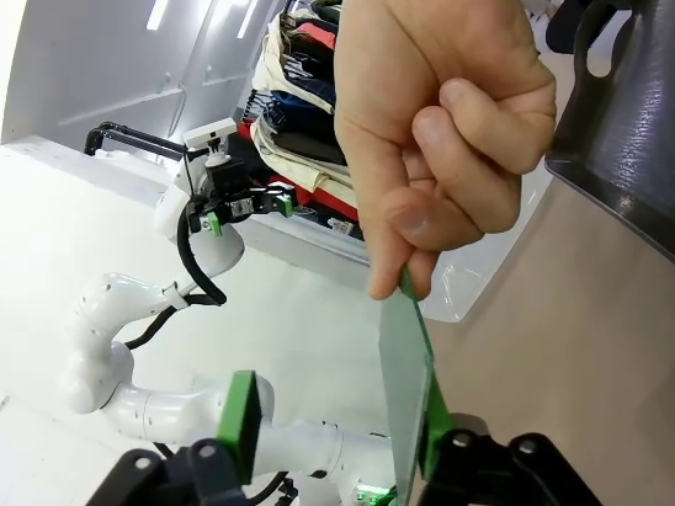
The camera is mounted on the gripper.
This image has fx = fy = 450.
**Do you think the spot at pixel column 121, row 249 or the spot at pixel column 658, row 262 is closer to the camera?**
spot at pixel column 658, row 262

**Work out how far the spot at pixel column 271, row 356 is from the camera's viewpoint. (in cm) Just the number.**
207

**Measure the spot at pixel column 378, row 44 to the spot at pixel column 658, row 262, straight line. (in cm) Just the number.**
27

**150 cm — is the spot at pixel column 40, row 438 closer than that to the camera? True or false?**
False

